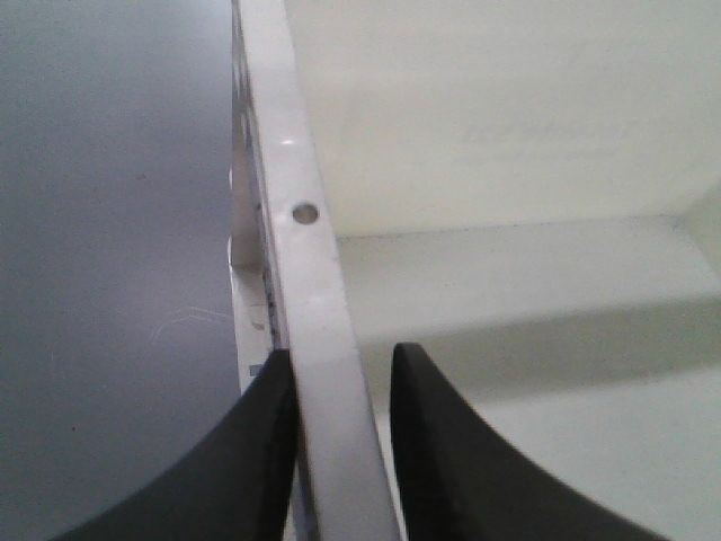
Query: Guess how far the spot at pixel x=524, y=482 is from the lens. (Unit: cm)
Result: 7.1 cm
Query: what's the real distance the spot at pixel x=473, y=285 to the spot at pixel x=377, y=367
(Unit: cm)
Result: 9.7 cm
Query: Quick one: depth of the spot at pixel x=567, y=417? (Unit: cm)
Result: 33.7 cm
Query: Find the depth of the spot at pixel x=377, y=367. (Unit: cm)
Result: 31.7 cm
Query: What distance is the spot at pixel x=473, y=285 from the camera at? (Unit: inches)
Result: 14.7 in
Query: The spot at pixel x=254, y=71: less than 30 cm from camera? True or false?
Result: true
